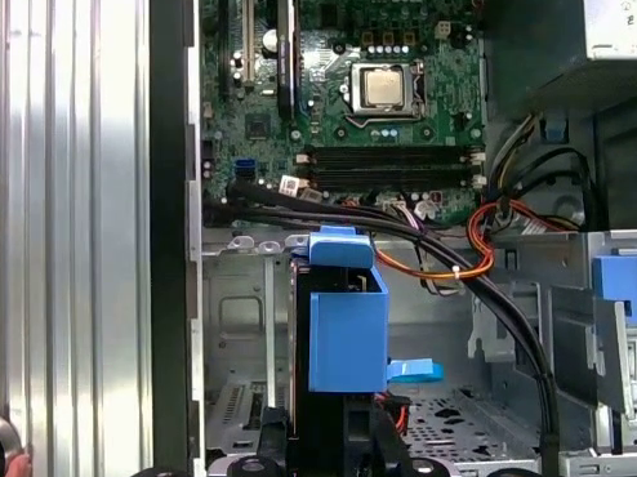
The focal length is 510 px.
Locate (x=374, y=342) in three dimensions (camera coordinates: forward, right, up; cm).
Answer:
(12.9, 1.4, -2.6)

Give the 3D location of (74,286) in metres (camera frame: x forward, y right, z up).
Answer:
(0.434, -0.212, -0.042)

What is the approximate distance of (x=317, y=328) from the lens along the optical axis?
0.419ft

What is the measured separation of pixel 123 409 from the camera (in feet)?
1.429

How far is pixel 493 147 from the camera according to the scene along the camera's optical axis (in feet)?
1.499

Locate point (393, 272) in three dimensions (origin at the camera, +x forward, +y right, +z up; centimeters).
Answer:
(45.5, 6.6, -3.0)

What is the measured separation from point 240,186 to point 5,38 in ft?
0.880

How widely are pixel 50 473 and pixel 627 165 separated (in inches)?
21.77

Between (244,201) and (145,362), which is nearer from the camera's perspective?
(244,201)

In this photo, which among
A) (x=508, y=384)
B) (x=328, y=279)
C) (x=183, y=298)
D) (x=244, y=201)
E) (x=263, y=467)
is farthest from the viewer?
(x=508, y=384)

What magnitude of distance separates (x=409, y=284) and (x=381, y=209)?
8.0 centimetres

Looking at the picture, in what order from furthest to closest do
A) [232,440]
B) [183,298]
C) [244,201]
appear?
1. [244,201]
2. [232,440]
3. [183,298]

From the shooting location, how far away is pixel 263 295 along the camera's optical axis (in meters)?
0.442

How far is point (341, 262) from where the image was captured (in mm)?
130

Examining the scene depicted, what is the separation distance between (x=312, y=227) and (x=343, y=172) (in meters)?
0.087

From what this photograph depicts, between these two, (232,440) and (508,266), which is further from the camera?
(508,266)

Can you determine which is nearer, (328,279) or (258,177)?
(328,279)

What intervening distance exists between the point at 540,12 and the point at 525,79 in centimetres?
4.8

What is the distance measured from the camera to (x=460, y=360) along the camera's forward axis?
457mm

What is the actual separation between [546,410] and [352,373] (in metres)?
0.241

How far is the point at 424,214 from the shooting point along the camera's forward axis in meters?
0.431

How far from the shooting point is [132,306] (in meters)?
0.435

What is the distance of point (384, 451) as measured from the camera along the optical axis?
0.395 feet
